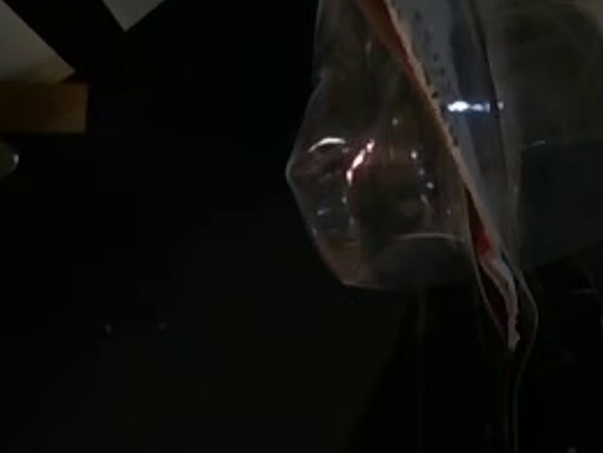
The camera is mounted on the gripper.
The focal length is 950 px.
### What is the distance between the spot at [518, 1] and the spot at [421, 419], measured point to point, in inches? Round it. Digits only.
2

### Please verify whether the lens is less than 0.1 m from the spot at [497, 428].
Yes

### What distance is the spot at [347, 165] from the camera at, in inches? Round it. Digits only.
4

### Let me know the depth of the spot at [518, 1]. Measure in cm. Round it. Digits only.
11

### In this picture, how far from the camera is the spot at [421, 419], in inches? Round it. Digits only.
3

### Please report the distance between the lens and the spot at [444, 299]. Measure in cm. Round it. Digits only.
9

